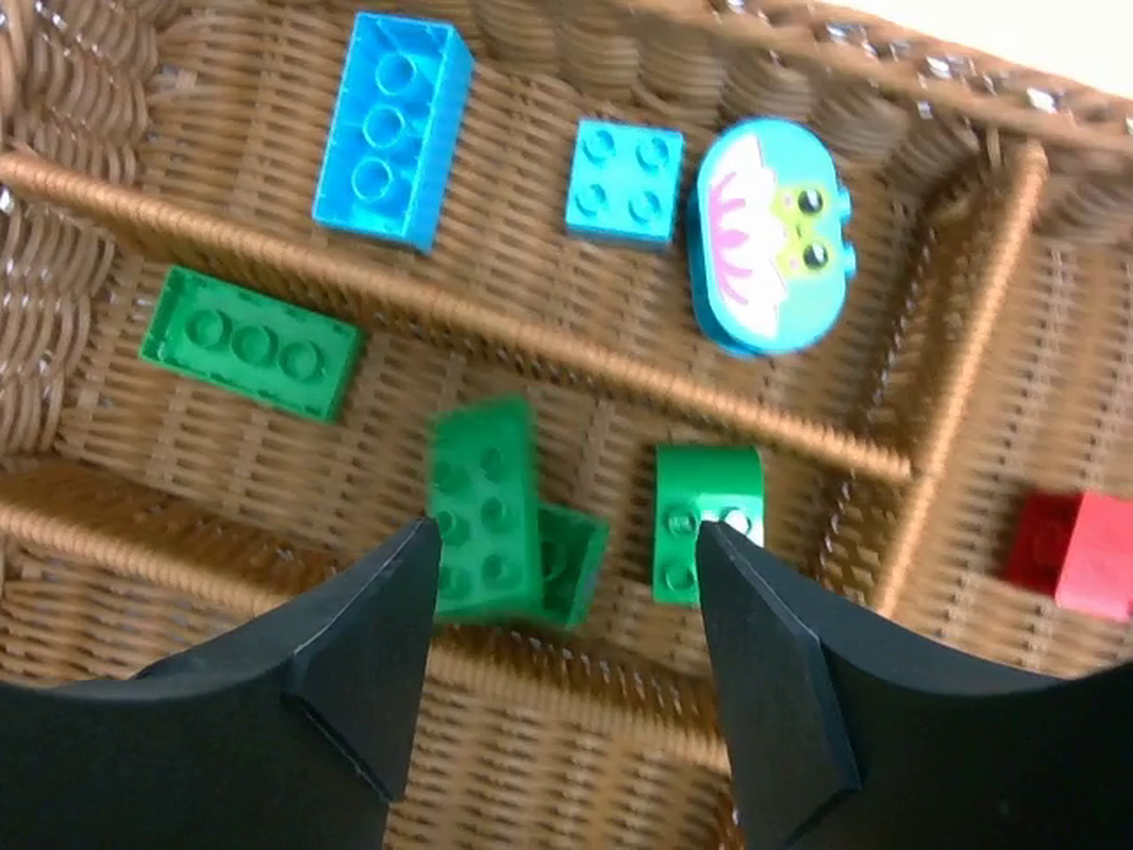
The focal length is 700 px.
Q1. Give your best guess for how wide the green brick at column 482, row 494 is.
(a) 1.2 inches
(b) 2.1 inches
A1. (a) 1.2 inches

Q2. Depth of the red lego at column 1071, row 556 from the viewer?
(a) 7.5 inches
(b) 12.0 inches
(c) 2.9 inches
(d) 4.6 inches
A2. (a) 7.5 inches

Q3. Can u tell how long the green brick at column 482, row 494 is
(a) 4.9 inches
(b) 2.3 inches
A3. (b) 2.3 inches

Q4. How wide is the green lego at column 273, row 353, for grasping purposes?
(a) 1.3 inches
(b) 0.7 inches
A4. (a) 1.3 inches

